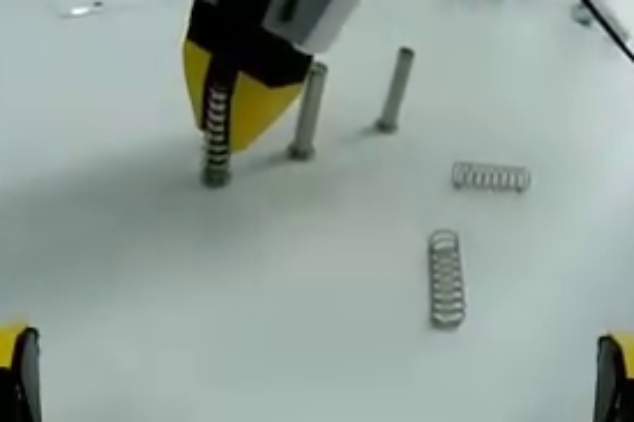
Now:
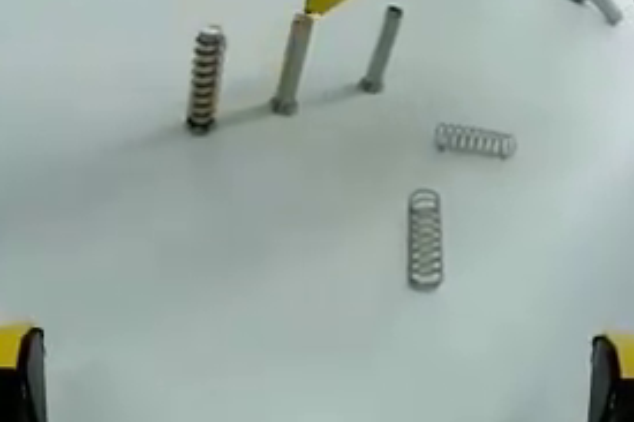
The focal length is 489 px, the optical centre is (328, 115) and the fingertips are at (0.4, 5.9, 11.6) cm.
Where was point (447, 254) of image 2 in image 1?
[468, 292]
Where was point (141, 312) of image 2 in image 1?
[159, 358]
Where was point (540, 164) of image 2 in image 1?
[553, 194]
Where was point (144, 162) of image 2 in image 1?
[156, 212]
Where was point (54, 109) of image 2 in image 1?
[67, 161]
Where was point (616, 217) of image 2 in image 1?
[630, 242]
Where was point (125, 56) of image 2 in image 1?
[133, 105]
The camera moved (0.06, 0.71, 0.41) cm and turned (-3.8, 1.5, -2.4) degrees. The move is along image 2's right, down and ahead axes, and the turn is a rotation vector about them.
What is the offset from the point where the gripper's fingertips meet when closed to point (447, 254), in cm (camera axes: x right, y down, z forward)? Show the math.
In image 1: (468, 292)
Lens distortion: too large to triangulate
Depth by eye ≈ 22.0 cm
Right of the camera ≈ 5.6 cm
Down from the camera ≈ 6.6 cm
From the fingertips = (right, down, depth) − fingertips = (5.6, 6.6, 22.0) − (0.4, 5.9, 11.6) = (5.2, 0.7, 10.4) cm
Would the fingertips close on that exact spot? no
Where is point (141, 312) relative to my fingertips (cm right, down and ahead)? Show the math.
In image 1: (159, 358)
Lens distortion: too large to triangulate
Depth by eye ≈ 15.8 cm
Right of the camera ≈ -6.8 cm
Down from the camera ≈ 7.1 cm
From the fingertips = (right, down, depth) − fingertips = (-6.8, 7.1, 15.8) − (0.4, 5.9, 11.6) = (-7.2, 1.2, 4.2) cm
Would the fingertips close on that exact spot? no
